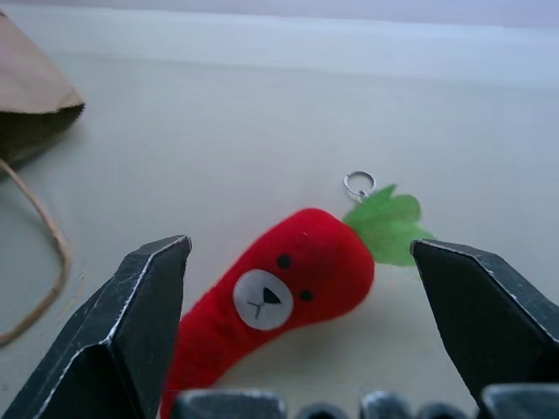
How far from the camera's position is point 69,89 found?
0.727ft

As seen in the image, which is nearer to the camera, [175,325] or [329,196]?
[175,325]

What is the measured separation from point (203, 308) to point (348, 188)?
0.102 meters

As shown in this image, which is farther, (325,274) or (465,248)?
(325,274)

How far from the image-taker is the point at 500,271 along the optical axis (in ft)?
0.233

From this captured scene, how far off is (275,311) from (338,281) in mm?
28

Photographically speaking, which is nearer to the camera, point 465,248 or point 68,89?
point 465,248

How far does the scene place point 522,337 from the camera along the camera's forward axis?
62mm

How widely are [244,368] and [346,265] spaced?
6.8cm

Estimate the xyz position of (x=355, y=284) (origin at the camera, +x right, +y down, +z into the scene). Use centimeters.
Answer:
(3.2, 2.8, 13.4)

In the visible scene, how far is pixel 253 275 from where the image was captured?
0.138 meters

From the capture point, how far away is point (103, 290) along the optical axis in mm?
67

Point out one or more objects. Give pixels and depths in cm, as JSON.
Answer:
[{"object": "red chili-shaped plush toy", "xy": [263, 305], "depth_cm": 13.7}]

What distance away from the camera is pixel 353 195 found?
190mm

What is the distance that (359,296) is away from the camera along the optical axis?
13.6 centimetres

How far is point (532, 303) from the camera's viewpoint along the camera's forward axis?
6.3cm

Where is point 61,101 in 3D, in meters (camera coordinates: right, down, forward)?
(-0.135, -0.070, 0.214)

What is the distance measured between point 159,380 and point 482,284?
7.1 cm
